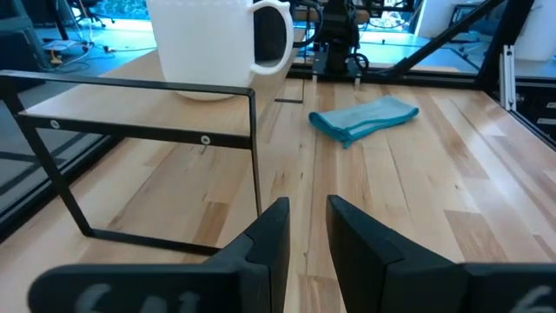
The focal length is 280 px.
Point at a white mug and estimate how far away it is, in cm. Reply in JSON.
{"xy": [201, 27], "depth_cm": 20.9}
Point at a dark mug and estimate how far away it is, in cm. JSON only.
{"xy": [267, 18], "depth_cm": 25.5}
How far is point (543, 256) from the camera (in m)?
0.300
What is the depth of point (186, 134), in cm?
21.4
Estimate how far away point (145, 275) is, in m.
0.036
